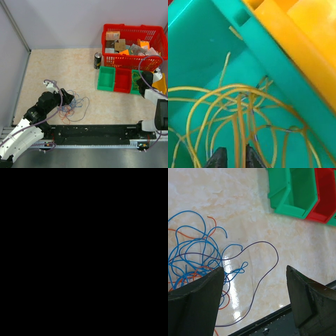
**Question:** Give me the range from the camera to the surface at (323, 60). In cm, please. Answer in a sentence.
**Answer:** The distance between the camera and the surface at (323, 60) comes out to 11.2 cm.

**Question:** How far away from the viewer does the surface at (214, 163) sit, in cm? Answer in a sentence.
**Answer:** Along the camera's viewing axis, the surface at (214, 163) is 11.3 cm out.

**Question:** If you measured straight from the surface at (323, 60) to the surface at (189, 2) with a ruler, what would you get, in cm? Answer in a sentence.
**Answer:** The segment joining the surface at (323, 60) and the surface at (189, 2) has a length of 7.3 cm.

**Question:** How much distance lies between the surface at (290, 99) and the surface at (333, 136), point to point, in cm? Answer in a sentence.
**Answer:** The distance from the surface at (290, 99) to the surface at (333, 136) is 2.3 cm.

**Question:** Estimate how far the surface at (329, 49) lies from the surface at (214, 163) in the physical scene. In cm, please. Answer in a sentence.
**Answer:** The distance separating the surface at (214, 163) and the surface at (329, 49) is roughly 11.3 cm.

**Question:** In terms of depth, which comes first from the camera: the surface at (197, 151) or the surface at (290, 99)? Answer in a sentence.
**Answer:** Comparing how far the surface at (197, 151) and the surface at (290, 99) are from the camera, the nearer is the surface at (290, 99).

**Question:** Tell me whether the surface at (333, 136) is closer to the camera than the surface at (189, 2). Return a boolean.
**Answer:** true

